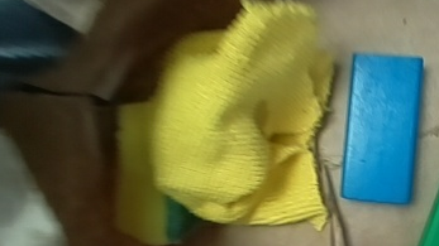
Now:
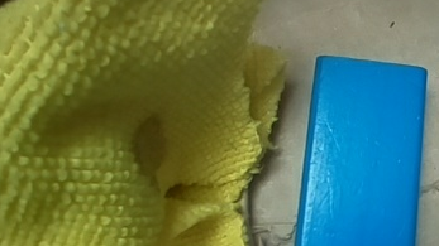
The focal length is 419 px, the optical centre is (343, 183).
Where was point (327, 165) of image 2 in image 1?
[360, 122]
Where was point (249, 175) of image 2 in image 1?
[315, 128]
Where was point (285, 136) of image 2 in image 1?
[336, 101]
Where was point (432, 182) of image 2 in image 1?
[430, 128]
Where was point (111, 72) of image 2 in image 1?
[248, 89]
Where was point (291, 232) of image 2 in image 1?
[341, 161]
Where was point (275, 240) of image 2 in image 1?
[331, 166]
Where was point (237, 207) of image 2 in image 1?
[308, 147]
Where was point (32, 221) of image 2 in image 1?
[212, 159]
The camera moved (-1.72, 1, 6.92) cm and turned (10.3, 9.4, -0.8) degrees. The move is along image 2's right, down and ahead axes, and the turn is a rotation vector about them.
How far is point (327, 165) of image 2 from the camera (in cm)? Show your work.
Same point in image 1: (360, 122)
Lens distortion: small
Corrected for the turn = (360, 122) rotated by (-10.3, -9.4, 0.8) degrees = (291, 198)
Shift in x = 291 - 327 = -36 px
Pixels from centre = 291 - 343 = -52 px
Depth = (focal length · move right - pixels from centre · move ahead) / shift = (419 · (-1.72) - (-52) · 6.92) / (-36) = (-720.68 - (-359.84)) / (-36) = -360.84 / (-36) = 10.0 cm
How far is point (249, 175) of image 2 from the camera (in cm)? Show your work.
Same point in image 1: (315, 128)
Lens distortion: small
Corrected for the turn = (315, 128) rotated by (-10.3, -9.4, 0.8) degrees = (245, 203)
Shift in y = 203 - 175 = 28 px
Pixels from centre = 203 - 183 = 20 px
Depth = (focal length · move down - pixels from centre · move ahead) / shift = (419 · 1 - 20 · 6.92) / 28 = (419 - 138.4) / 28 = 280.6 / 28 = 10.0 cm
